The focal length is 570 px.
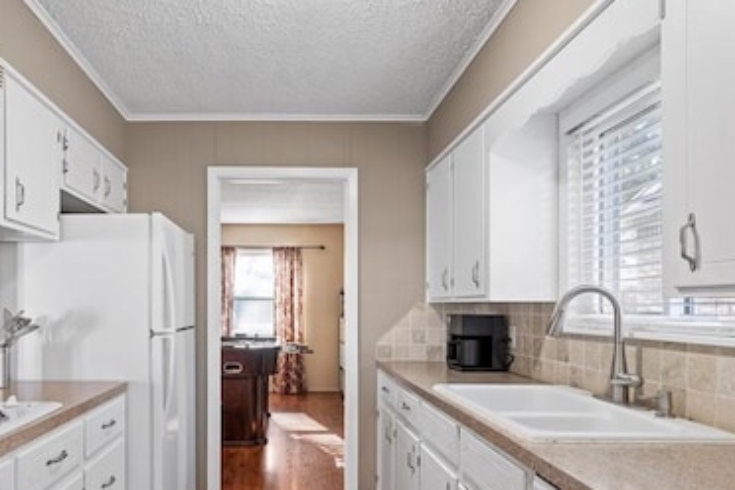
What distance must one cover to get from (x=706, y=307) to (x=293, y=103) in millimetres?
2387

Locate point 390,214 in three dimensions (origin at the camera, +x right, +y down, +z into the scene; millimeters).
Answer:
(118, -177, 3692)

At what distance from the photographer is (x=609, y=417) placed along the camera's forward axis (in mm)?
1881

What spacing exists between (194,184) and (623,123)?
238cm

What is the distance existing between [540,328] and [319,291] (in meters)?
5.60

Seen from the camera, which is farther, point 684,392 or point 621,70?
point 621,70

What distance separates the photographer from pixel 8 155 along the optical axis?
6.30 ft

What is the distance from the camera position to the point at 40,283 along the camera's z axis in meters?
2.42

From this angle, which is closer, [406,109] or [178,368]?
[178,368]

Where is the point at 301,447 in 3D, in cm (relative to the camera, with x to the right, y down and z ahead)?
(-60, 180, 486)

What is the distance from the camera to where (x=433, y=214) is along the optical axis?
346cm

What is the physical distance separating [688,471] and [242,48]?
2384 millimetres

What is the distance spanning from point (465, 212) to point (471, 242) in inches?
7.0

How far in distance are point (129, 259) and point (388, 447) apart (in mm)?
1734

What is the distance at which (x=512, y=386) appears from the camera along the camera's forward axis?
7.80ft

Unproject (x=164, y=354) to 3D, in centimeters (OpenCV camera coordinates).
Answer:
(-98, 53, 262)

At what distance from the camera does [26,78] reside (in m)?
2.16

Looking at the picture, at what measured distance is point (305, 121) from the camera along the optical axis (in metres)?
3.67

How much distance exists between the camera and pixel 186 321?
3.14 meters

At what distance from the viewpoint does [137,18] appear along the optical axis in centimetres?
241

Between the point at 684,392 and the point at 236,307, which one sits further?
the point at 236,307

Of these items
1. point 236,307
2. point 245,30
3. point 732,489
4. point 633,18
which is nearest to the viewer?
point 732,489

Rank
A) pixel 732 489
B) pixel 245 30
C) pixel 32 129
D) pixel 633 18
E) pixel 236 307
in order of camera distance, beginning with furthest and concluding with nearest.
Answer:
pixel 236 307
pixel 245 30
pixel 32 129
pixel 633 18
pixel 732 489
